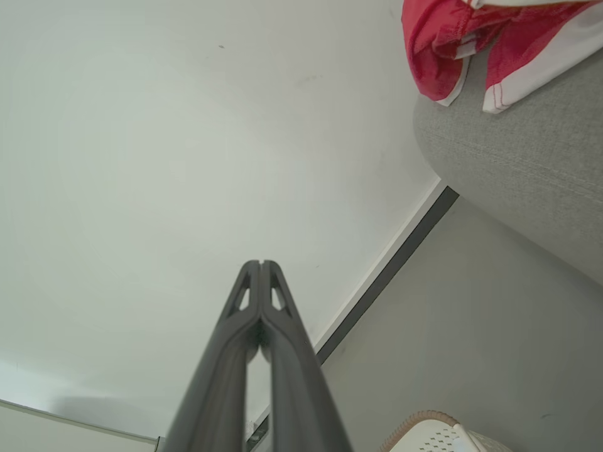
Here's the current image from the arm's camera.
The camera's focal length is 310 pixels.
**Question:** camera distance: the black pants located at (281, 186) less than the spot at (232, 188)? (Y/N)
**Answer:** no black pants in view

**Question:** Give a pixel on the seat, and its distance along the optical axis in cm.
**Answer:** (567, 169), 21.1 centimeters

